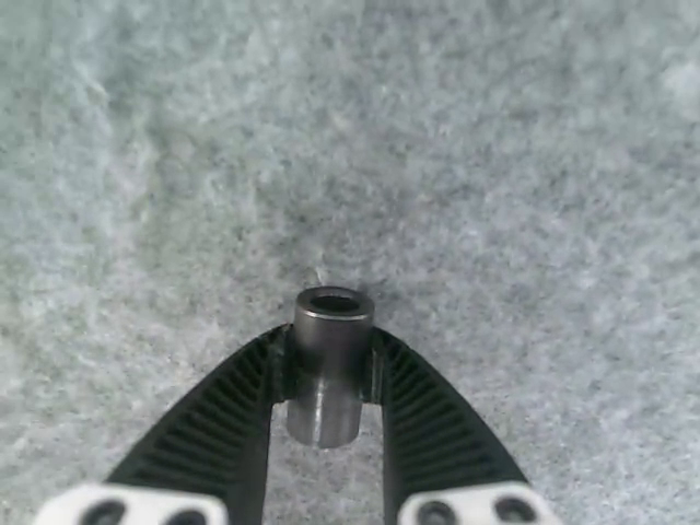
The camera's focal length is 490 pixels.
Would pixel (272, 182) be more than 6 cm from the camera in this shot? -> yes
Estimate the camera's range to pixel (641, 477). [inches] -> 5.5 in
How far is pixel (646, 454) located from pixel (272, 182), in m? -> 0.125 m
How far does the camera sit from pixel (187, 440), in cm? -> 8.8 cm
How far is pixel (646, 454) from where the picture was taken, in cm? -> 13.7 cm
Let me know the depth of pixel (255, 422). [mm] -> 94 mm
